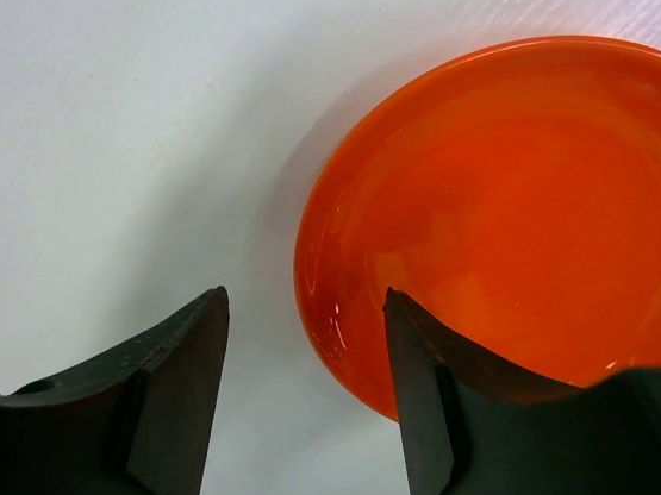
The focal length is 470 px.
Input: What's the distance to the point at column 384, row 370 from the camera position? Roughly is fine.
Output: ~185 millimeters
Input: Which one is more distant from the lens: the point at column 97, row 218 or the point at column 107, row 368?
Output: the point at column 97, row 218
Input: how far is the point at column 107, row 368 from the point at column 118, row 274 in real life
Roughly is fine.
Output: ~107 millimeters
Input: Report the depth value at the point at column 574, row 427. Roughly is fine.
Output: ~43 millimeters
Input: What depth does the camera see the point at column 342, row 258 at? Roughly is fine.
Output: ~167 millimeters
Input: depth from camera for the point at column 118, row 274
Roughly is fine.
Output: ~182 millimeters
